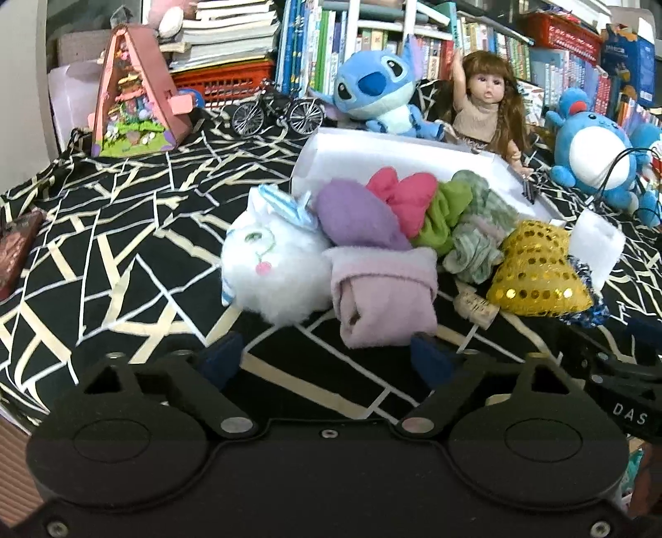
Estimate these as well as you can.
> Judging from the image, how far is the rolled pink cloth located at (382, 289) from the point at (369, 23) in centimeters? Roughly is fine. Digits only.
59
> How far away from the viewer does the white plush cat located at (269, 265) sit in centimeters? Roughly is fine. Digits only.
18
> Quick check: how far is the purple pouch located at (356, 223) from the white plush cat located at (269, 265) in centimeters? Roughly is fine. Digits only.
6
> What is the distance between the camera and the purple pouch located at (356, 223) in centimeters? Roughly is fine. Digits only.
19
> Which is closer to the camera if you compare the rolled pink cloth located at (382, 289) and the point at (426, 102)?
rolled pink cloth located at (382, 289)
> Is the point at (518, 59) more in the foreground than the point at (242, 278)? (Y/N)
N
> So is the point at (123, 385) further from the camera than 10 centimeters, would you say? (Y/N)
N
